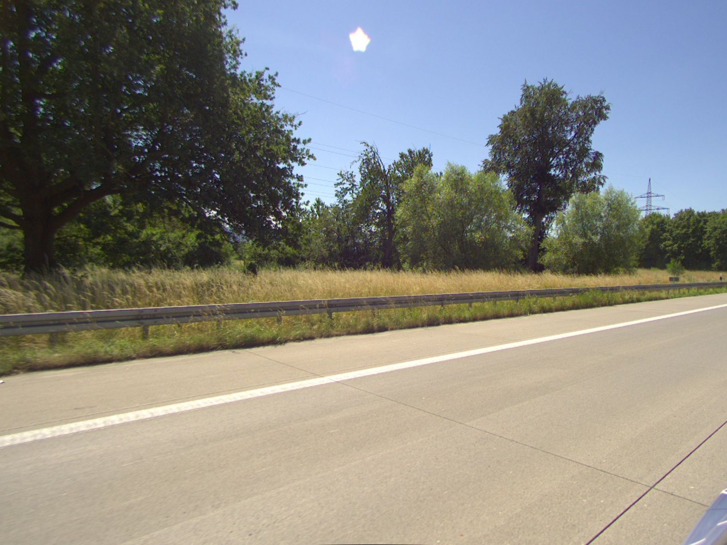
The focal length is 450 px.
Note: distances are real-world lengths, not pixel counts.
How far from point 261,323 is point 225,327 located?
0.88m

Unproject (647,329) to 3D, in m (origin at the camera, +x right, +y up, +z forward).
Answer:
(6.82, -1.33, 10.68)

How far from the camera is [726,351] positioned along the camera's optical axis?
7756 mm

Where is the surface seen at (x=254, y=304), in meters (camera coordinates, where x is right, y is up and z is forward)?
(-2.23, -0.62, 9.30)

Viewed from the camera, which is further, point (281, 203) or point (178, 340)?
point (281, 203)

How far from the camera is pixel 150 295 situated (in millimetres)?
9619

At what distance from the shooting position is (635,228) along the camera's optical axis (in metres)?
38.0

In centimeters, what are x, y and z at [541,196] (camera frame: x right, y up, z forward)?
(2037, 836, 5097)

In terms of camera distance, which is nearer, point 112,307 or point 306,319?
point 112,307

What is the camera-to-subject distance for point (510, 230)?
38.2 m

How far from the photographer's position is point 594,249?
37617mm

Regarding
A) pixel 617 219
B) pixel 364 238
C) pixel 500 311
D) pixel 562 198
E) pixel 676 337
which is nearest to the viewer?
pixel 676 337

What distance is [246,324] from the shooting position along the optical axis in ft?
29.4

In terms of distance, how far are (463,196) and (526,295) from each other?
795 inches

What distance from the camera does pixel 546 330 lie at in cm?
1052

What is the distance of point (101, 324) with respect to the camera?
24.9 feet

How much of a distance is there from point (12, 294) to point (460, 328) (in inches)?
345

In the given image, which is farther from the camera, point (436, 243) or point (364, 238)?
point (364, 238)

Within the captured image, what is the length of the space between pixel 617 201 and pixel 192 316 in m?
37.9

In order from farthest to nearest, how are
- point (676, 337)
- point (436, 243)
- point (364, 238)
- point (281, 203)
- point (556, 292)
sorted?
point (364, 238)
point (436, 243)
point (281, 203)
point (556, 292)
point (676, 337)

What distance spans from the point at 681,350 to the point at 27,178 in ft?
70.5

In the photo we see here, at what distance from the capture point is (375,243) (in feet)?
163

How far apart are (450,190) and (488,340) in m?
24.8
